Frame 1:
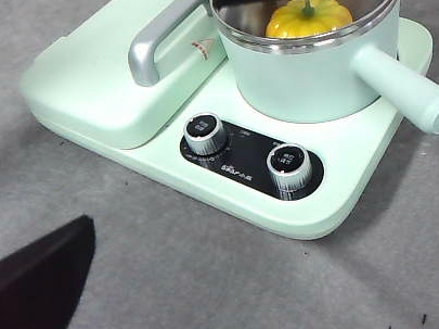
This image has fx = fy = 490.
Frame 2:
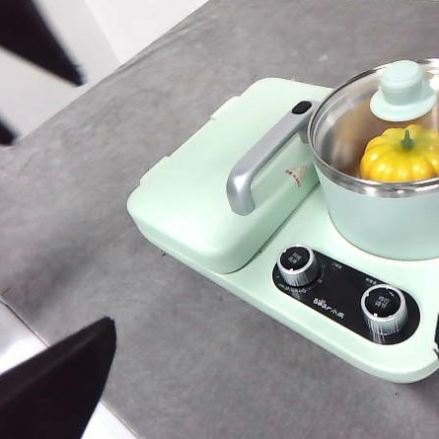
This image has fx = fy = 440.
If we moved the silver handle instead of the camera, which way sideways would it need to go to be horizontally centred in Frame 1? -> Right.
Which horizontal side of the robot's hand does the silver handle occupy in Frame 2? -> Right.
